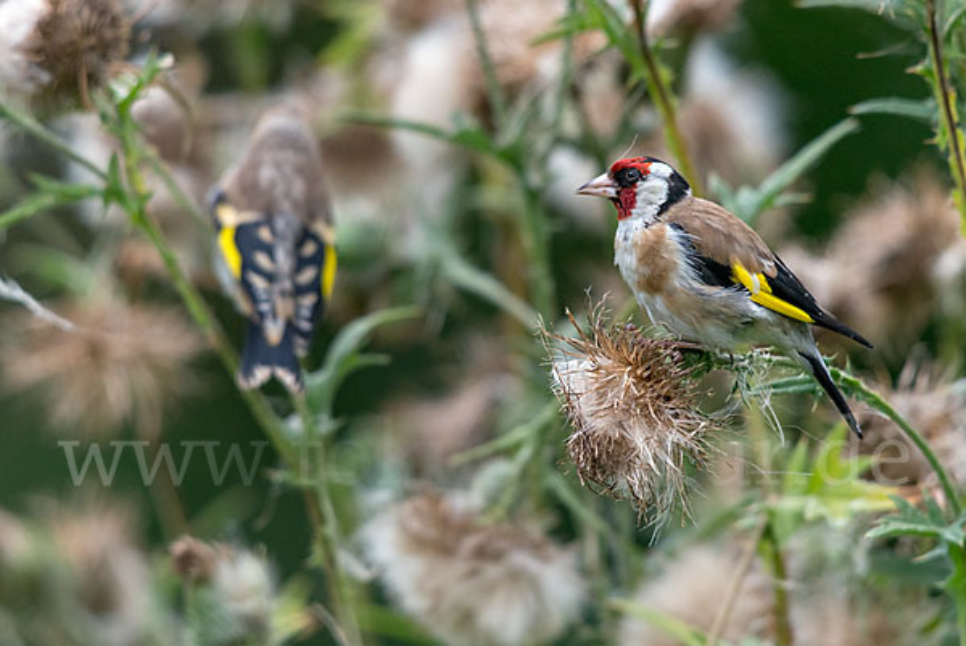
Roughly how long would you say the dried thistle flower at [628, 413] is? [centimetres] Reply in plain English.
The actual length of the dried thistle flower at [628, 413] is close to 6.6cm.
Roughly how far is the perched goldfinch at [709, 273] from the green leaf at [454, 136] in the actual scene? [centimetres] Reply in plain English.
From the perched goldfinch at [709, 273] to the green leaf at [454, 136] it is 13.9cm.
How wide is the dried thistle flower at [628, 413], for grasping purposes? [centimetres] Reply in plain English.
From the image, the width of the dried thistle flower at [628, 413] is estimated at 4.3cm.
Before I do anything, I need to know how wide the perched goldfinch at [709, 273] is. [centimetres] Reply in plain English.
Edge to edge, the perched goldfinch at [709, 273] spans 4.1cm.
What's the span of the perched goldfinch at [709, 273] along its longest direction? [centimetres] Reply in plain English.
Lengthwise, the perched goldfinch at [709, 273] comes in at around 11.7cm.
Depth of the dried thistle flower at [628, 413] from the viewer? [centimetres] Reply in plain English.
The camera's distance to the dried thistle flower at [628, 413] comes out to 61.1cm.
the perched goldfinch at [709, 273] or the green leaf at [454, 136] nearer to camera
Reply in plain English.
Of the perched goldfinch at [709, 273] and the green leaf at [454, 136], the one in front from the camera's view is the perched goldfinch.
